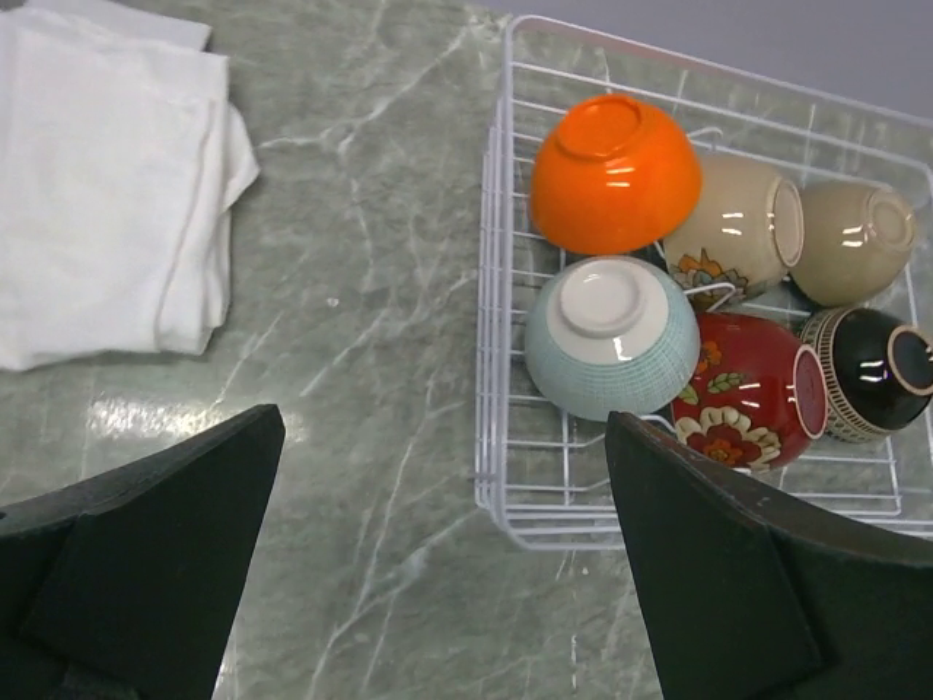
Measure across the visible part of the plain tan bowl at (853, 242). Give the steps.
Physical size ≈ 10.0 cm
Edge pixels: (846, 305), (862, 180)
Apparent size = √((862 − 846)² + (305 − 180)²) = 126 px
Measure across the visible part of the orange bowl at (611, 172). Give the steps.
Physical size ≈ 10.8 cm
Edge pixels: (532, 174), (701, 174)
Apparent size = 701 − 532 = 169 px
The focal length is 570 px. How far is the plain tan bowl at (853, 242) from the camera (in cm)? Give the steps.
Distance from the camera = focal length × physical size ÷ apparent size = 570 × 10.0 ÷ 126 = 45.2 cm
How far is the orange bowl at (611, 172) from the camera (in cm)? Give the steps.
Distance from the camera = focal length × physical size ÷ apparent size = 570 × 10.8 ÷ 169 = 36.4 cm
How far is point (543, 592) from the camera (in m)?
0.389
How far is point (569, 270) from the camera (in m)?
0.352
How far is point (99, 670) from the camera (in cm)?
7.9
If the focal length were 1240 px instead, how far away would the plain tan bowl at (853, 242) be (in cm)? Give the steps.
Distance from the camera = focal length × physical size ÷ apparent size = 1240 × 10.0 ÷ 126 = 98.4 cm
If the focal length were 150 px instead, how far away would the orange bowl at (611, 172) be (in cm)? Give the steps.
Distance from the camera = focal length × physical size ÷ apparent size = 150 × 10.8 ÷ 169 = 9.6 cm
